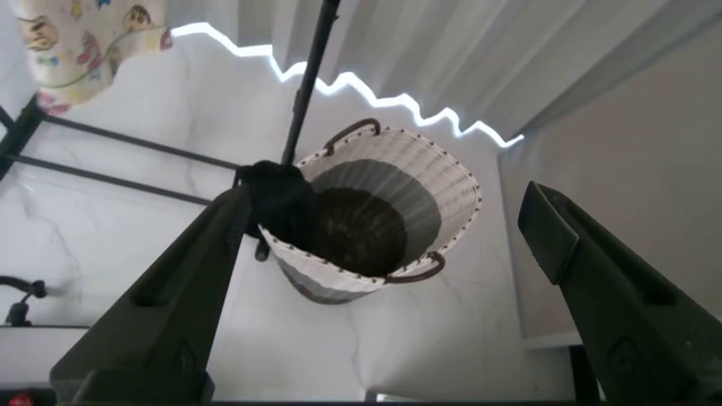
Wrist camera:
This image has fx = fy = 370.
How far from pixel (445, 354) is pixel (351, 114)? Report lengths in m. The vector from pixel (351, 114) to pixel (445, 354) has a length of 0.908 m.
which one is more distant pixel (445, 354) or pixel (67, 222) Looking at pixel (445, 354) and pixel (67, 222), the one further back is pixel (445, 354).
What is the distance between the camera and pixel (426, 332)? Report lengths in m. From where the picture was taken, pixel (426, 332) is about 1.148 m away.
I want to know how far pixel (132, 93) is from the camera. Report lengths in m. In this image, the depth of pixel (132, 93) is roughly 1.143 m.
